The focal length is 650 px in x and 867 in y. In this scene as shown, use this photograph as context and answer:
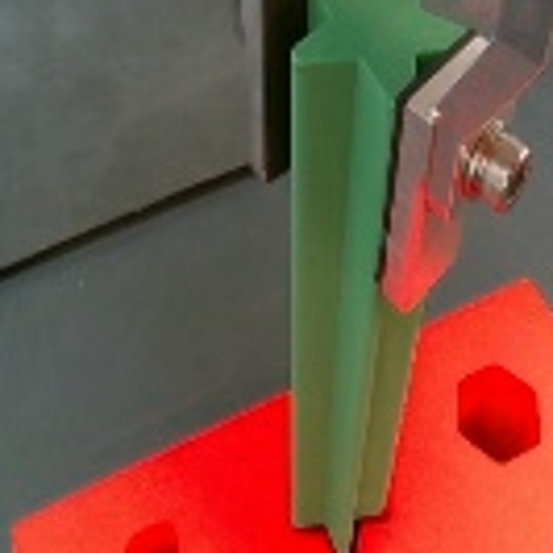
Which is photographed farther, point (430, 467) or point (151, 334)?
point (151, 334)

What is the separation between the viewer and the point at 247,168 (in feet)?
1.342

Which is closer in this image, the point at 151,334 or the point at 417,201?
the point at 417,201

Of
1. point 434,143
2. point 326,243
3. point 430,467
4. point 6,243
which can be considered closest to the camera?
point 434,143

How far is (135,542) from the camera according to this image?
23.6 cm

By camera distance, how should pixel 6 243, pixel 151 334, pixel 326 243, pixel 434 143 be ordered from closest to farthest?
pixel 434 143, pixel 326 243, pixel 151 334, pixel 6 243

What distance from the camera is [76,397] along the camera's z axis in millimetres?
327

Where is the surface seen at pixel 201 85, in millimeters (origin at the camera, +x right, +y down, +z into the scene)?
(-43, -83, 388)

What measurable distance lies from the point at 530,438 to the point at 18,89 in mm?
292

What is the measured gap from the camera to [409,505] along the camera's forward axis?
9.26 inches

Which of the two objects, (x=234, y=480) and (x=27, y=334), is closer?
(x=234, y=480)

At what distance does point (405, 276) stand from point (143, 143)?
0.925 ft

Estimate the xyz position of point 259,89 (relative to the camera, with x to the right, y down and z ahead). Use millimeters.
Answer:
(-3, -29, 137)

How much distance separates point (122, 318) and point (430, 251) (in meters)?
0.254

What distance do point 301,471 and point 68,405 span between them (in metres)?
0.165

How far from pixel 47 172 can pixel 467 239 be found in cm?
23.8

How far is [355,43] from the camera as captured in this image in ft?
0.409

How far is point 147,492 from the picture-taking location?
24.3 centimetres

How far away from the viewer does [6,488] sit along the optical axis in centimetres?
30.3

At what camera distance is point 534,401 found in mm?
258

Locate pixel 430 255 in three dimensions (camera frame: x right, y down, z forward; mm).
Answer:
(30, -3, 126)

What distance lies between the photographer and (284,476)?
244mm

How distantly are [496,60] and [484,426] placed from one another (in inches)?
7.80
